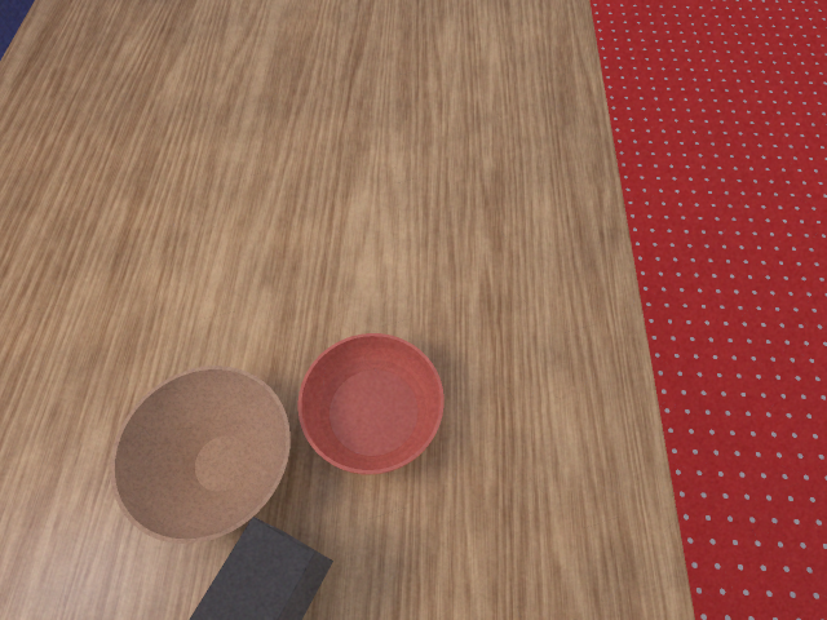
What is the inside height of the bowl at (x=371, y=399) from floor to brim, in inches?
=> about 1.2 inches
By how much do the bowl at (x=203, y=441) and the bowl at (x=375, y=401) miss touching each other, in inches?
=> about 0.4 inches
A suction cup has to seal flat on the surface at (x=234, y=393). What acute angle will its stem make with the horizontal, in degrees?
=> about 37 deg
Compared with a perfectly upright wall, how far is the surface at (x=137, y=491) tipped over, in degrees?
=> about 32 deg
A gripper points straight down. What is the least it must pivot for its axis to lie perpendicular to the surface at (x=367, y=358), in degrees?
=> about 50 deg
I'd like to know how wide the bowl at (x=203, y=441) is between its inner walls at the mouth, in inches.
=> about 4.4 inches
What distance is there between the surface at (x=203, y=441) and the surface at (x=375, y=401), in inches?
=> about 5.2 inches
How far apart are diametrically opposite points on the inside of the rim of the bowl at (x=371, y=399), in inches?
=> about 3.9 inches
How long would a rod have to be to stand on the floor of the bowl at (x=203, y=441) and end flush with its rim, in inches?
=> about 1.8 inches
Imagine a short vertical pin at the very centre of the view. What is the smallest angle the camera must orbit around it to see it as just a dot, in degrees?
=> about 27 deg
